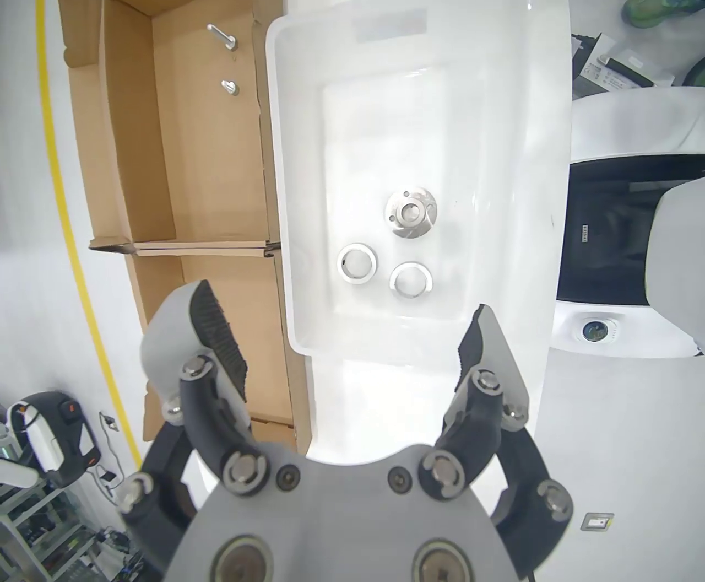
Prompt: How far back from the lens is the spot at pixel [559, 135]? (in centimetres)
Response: ~24.1 cm

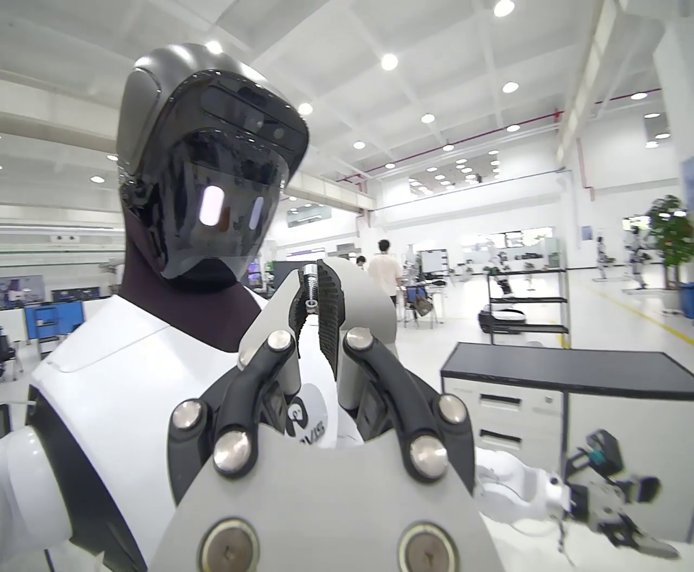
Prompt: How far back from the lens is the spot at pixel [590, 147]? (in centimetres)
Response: ~424.0 cm

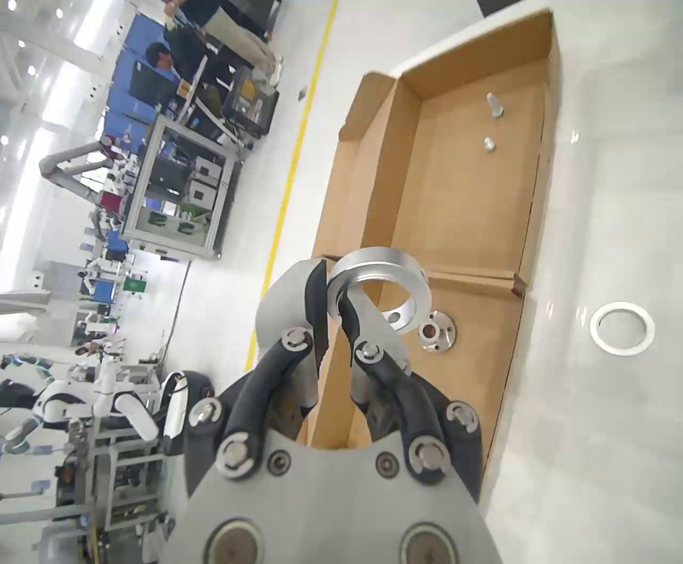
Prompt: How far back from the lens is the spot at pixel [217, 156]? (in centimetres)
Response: ~293.3 cm

